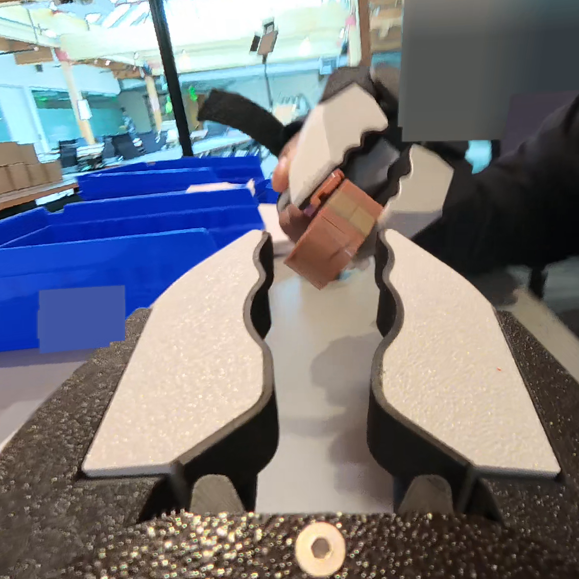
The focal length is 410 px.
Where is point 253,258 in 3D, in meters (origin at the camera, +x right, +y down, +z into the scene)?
(-0.009, -0.009, 0.111)

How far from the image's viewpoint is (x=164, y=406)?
0.074 meters

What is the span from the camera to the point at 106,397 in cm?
7.6

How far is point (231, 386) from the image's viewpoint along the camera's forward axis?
0.077 metres

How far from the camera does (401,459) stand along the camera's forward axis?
71mm

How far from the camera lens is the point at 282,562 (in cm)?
5.0

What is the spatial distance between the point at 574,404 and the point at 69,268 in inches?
15.07

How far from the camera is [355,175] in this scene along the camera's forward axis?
224 millimetres

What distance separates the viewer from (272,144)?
21.9cm

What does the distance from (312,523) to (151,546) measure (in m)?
0.019

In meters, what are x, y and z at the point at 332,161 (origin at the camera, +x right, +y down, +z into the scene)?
(0.017, -0.050, 0.154)

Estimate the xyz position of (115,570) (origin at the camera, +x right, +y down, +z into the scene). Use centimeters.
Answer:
(-2.0, 3.2, 5.1)

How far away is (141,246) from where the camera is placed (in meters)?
0.353

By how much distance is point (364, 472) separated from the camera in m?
0.225
